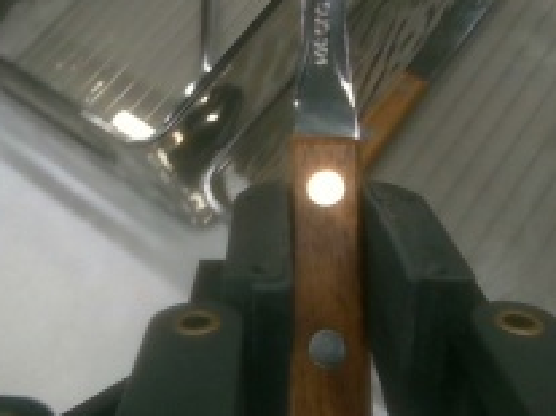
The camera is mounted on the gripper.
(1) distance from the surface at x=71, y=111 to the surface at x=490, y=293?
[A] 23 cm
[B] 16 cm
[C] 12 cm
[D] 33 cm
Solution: [B]
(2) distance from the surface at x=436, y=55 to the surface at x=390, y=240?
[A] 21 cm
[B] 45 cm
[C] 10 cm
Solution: [A]
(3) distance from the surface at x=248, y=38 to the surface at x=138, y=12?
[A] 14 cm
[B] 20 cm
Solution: [A]
